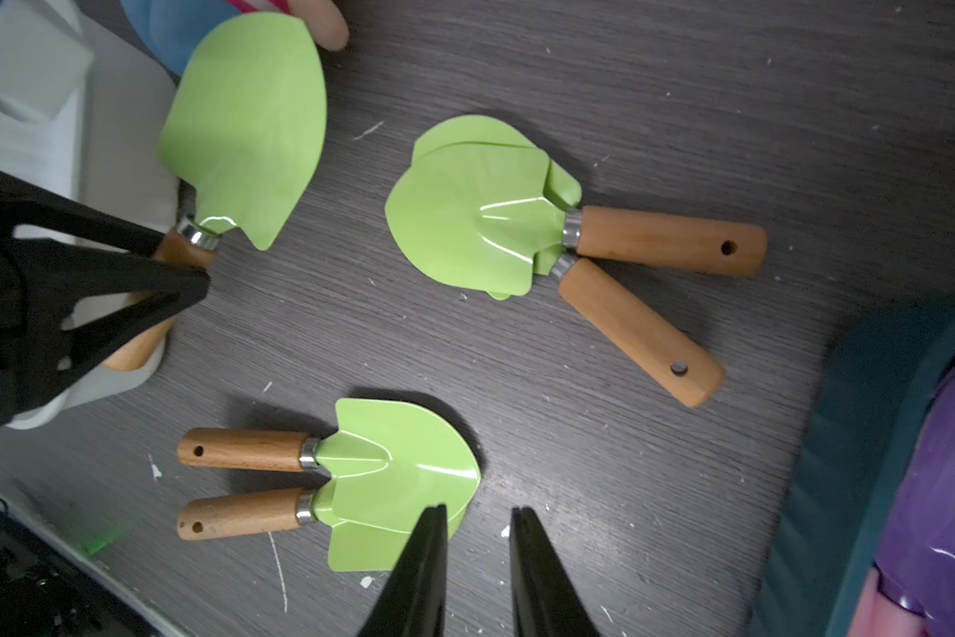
Operator: Reading the photo left to right like a line of English text, do you come to the wooden handle located at [630, 323] before or after the photo's centre?
Robot: After.
Operator: Starting at the shovel located at [242, 136] in the picture, which direction, right or left, leads horizontally to the wooden handle located at [630, 323]?
Robot: Right.
Operator: With y pointing up, when moving the mouse from the shovel located at [242, 136] to the wooden handle located at [630, 323], is the vertical offset positive or negative?
Robot: Negative.
